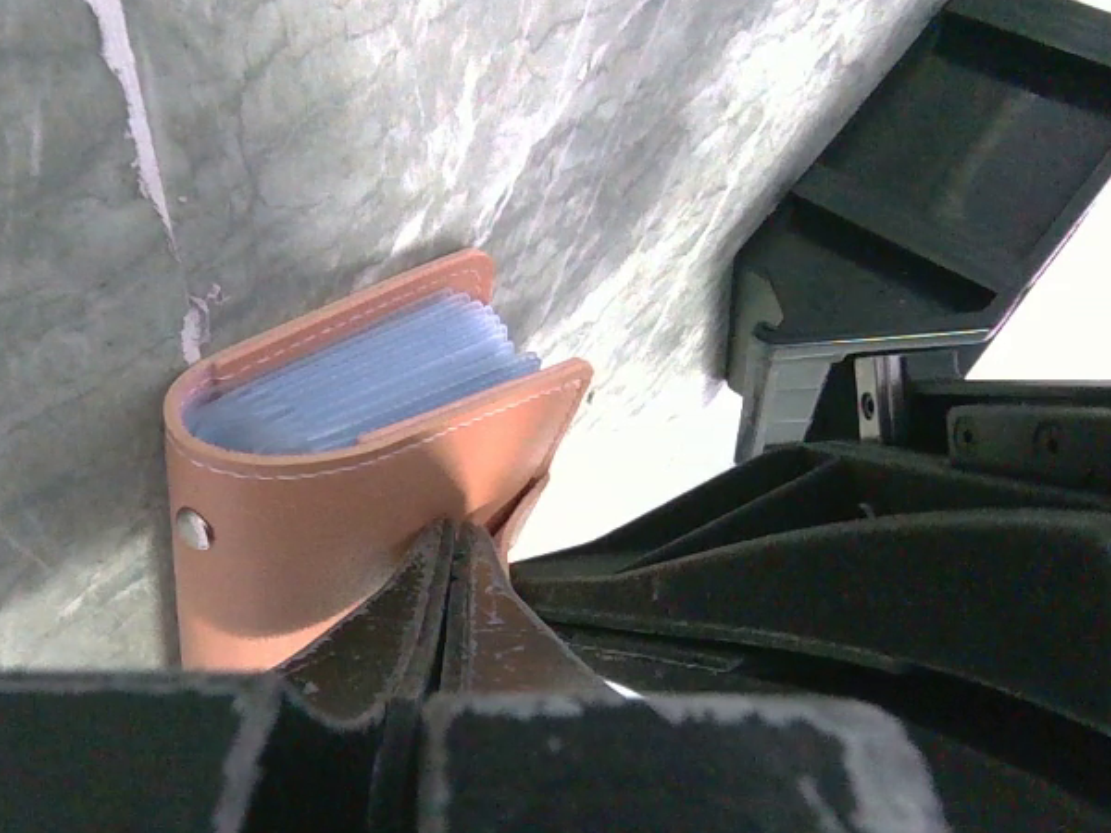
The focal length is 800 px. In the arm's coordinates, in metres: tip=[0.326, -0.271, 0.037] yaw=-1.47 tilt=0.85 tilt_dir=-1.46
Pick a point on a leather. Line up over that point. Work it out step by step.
Leather: pixel (315, 517)
Going straight down, the gripper lands at: (354, 456)
Gap right in the picture: about -0.025 m
Gap up in the picture: about 0.029 m, ignoring height (the point only appears below the landing spot because of the viewpoint)
Picture right, in the arm's axes = (cos(yaw), sin(yaw)) = (cos(-1.47), sin(-1.47)) = (0.101, -0.995)
Picture up, in the arm's axes = (-sin(yaw), cos(yaw)) = (0.995, 0.101)
Move = gap right * picture right + gap up * picture up = -0.025 * (0.101, -0.995) + 0.029 * (0.995, 0.101) = (0.026, 0.028) m
Goal = tip + move = (0.326, -0.271) + (0.026, 0.028) = (0.352, -0.243) m
Length of the move = sqrt(0.026^2 + 0.028^2) = 0.038 m
Lined up already (within 0.02 m)? 0.038 >= 0.02, so no
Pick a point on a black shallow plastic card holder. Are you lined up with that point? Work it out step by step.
Black shallow plastic card holder: pixel (904, 245)
Going straight down, the gripper lands at: (354, 456)
Gap right in the picture: about 0.178 m
Gap up in the picture: about -0.022 m, ignoring height (the point only appears above the landing spot because of the viewpoint)
Picture right, in the arm's axes = (cos(yaw), sin(yaw)) = (cos(-1.47), sin(-1.47)) = (0.101, -0.995)
Picture up, in the arm's axes = (-sin(yaw), cos(yaw)) = (0.995, 0.101)
Move = gap right * picture right + gap up * picture up = 0.178 * (0.101, -0.995) + (-0.022) * (0.995, 0.101) = (-0.004, -0.179) m
Goal = tip + move = (0.326, -0.271) + (-0.004, -0.179) = (0.322, -0.450) m
Length of the move = sqrt((-0.004)^2 + (-0.179)^2) = 0.179 m
Lined up (within 0.02 m)? 0.179 >= 0.02, so no
